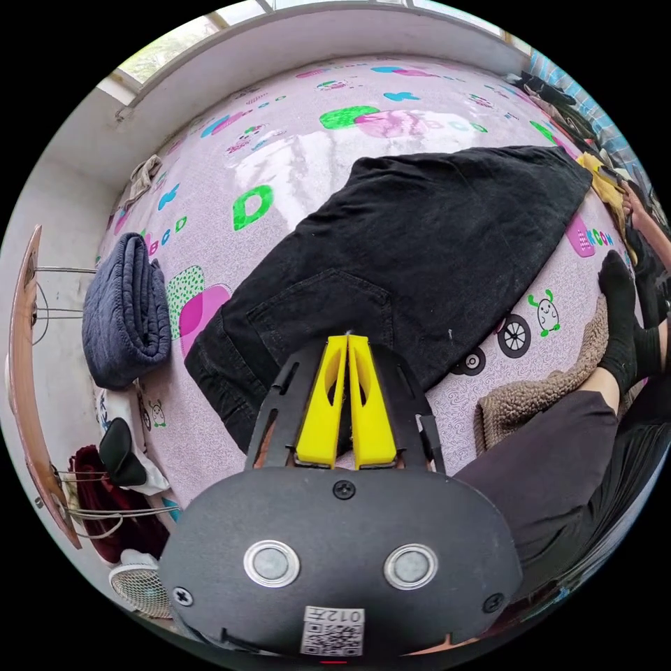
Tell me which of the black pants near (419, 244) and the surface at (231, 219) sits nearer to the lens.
The black pants near (419, 244) sits closer.
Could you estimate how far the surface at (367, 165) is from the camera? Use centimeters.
20 cm or so.
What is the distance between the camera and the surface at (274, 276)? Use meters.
0.21 m or so.
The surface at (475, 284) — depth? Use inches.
Close to 7 in.
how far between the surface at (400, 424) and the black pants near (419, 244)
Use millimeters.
I'd say 200 mm.
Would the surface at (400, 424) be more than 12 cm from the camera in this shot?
no
